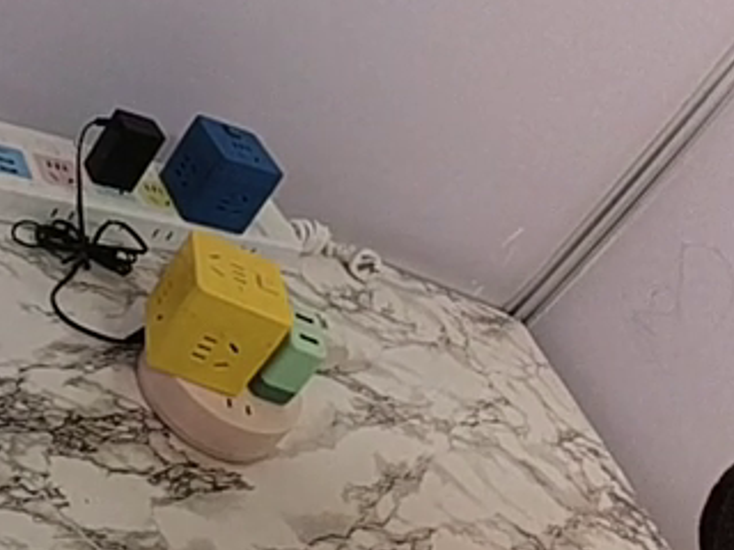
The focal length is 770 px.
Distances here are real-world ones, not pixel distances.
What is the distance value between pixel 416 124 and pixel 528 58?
0.140 meters

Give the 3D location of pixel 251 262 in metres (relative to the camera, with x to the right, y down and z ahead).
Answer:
(-0.065, -0.007, 0.432)

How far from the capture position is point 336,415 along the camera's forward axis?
1.784 ft

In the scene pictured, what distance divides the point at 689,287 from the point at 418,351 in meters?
0.390

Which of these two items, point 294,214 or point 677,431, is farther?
point 677,431

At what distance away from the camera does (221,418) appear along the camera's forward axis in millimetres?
412

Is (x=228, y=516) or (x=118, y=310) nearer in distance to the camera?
(x=228, y=516)

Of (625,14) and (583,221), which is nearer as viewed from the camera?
(625,14)

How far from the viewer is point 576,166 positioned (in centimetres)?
91.0

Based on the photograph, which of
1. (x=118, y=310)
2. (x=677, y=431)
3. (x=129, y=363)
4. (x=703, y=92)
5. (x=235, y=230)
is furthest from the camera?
(x=703, y=92)

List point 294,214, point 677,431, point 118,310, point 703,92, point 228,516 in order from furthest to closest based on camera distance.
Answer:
point 703,92 > point 677,431 > point 294,214 > point 118,310 > point 228,516

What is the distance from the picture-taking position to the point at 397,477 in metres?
0.535

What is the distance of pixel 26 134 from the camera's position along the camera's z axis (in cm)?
49.5

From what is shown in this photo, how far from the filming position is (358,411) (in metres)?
0.570

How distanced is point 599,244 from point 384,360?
0.453 m

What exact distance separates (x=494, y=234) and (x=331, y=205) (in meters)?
0.233

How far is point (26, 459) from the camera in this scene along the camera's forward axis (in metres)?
0.334

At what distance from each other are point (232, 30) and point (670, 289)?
606 millimetres

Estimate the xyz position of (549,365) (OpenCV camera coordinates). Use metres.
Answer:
(0.228, 0.111, 0.948)

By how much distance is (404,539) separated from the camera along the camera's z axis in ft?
1.588

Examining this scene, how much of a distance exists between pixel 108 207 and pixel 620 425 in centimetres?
67.5

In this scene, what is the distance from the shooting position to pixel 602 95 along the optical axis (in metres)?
0.852

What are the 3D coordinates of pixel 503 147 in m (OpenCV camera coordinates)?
(0.151, -0.139, 0.839)
